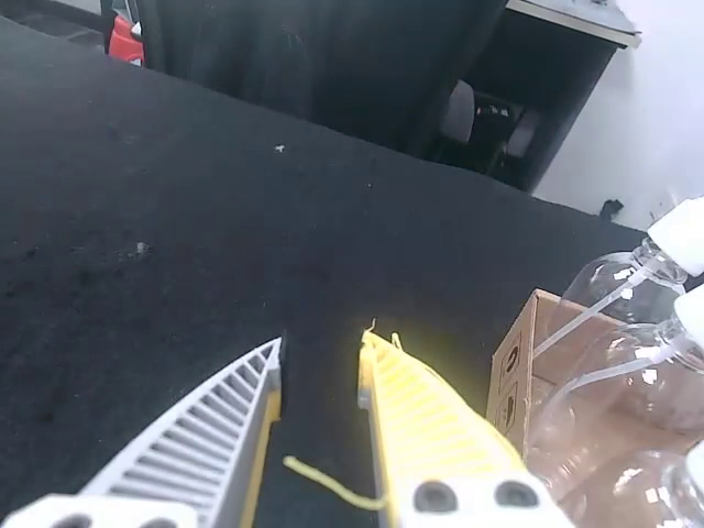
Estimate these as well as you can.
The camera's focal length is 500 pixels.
How far does the spot at pixel x=389, y=325 sit from the spot at pixel x=205, y=341?
A. 0.165m
B. 0.102m
C. 0.269m
Answer:
B. 0.102m
Give the range difference of the spot at pixel x=143, y=76 relative to the spot at pixel x=389, y=325.
A. 0.322m
B. 0.211m
C. 0.492m
D. 0.138m
Answer:
D. 0.138m
Tell me if the spot at pixel x=41, y=134 is farther away than the spot at pixel x=205, y=341.
A. Yes
B. No
Answer:
A. Yes
the spot at pixel x=472, y=205 further from lens than the spot at pixel x=117, y=436
A. No
B. Yes
Answer:
B. Yes
how about the spot at pixel x=243, y=204, is it farther than 0.79m from the camera
A. No
B. Yes
Answer:
A. No
Not the pixel distance, the real one: how far is the spot at pixel x=117, y=436 from the spot at pixel x=472, y=205?
A. 0.663m
B. 0.440m
C. 0.292m
D. 1.000m
Answer:
C. 0.292m
How far do you reckon the spot at pixel x=143, y=76 is from the spot at pixel x=243, y=204?
A. 0.180m
B. 0.117m
C. 0.277m
D. 0.425m
Answer:
A. 0.180m
